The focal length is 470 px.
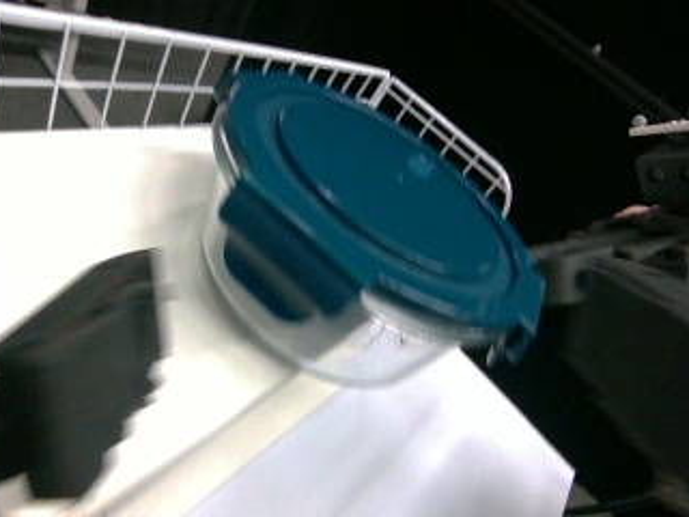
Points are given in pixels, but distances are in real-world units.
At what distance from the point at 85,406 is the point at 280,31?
5.409ft

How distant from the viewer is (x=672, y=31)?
39.69 inches

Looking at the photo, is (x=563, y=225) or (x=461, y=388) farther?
(x=563, y=225)

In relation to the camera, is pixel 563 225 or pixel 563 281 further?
pixel 563 225

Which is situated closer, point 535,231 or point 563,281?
point 563,281

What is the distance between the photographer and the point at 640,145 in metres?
1.06

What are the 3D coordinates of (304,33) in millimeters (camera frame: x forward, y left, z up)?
(1466, 127, 710)

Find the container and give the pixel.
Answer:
(375, 203)

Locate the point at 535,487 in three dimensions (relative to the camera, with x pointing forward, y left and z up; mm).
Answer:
(520, -209, -252)

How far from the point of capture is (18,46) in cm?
165.3

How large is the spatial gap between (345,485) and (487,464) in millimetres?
191

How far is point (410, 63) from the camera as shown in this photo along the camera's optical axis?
131.0cm

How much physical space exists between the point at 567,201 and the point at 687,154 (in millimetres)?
957

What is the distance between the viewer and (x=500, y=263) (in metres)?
0.22

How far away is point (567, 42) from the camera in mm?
1097

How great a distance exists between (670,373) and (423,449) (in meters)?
0.44

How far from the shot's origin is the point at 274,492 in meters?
0.36

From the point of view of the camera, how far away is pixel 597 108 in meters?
1.09
